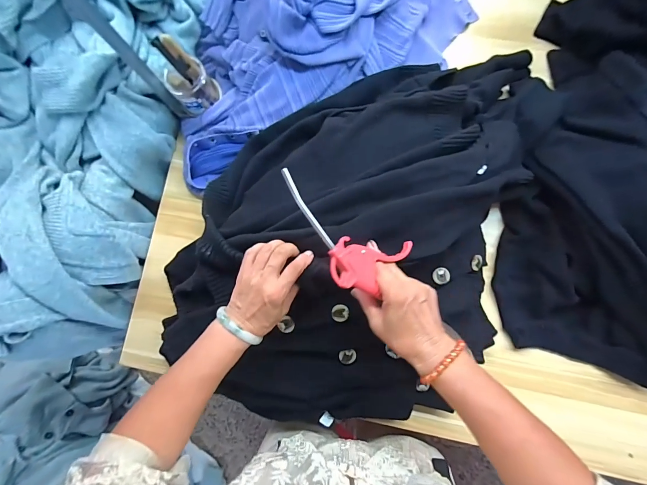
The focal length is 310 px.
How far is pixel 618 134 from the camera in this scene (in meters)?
0.467

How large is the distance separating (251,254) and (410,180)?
22.8cm

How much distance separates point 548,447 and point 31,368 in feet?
5.092

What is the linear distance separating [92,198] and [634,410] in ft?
3.310

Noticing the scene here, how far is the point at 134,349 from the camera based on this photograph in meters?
0.597

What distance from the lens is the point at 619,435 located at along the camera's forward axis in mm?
542

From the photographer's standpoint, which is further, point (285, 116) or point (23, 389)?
point (23, 389)

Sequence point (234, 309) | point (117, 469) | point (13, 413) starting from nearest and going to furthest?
point (117, 469) < point (234, 309) < point (13, 413)

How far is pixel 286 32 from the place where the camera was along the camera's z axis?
0.502 metres

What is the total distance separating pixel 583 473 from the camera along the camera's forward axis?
28.6cm

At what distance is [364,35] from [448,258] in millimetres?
407

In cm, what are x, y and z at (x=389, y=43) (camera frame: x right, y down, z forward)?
(11.8, -35.7, 55.8)

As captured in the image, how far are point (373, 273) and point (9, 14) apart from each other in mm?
716

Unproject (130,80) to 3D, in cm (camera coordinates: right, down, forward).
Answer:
(-33.2, -27.9, 53.5)

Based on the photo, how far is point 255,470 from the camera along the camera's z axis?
12.67 inches

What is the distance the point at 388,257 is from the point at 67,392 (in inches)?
52.74

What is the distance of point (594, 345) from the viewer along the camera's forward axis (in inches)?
21.14

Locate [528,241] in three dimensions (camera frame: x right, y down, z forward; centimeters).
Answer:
(36.1, -0.1, 54.7)

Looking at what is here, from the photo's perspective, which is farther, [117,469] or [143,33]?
[143,33]

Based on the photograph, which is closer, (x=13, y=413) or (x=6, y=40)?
(x=6, y=40)

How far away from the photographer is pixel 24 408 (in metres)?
1.047

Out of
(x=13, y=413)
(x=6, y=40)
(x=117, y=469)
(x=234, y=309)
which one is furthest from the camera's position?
(x=13, y=413)

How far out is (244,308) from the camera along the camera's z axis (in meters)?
0.393
